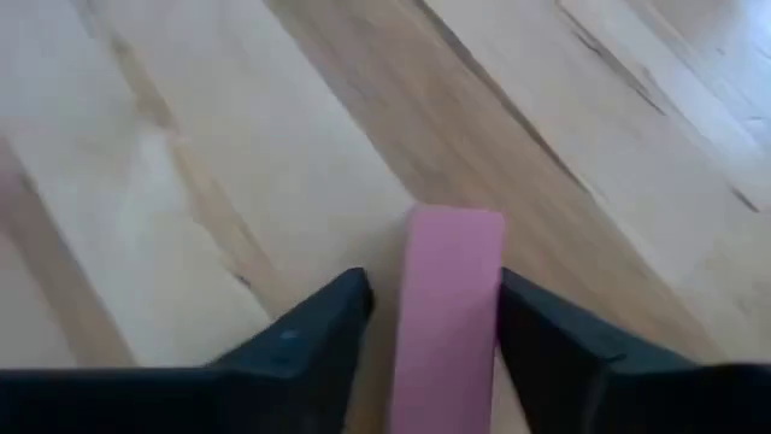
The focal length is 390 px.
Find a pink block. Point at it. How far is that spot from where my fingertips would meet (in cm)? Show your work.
Where the fingertips would meet: at (430, 284), depth ≈ 10.9 cm
Pink block: at (446, 333), depth ≈ 8.2 cm
Ahead = object depth − fingertip depth = 8.2 − 10.9 = -2.7 cm
Right of the fingertips ≈ 0.1 cm
Down from the fingertips ≈ 0.6 cm
Straight-line distance = √(ahead² + right² + down²) = √((-2.7)² + 0.1² + 0.6²) = 2.8 cm
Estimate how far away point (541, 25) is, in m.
0.117
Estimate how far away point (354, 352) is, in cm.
9.6
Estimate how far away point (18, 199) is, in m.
0.102
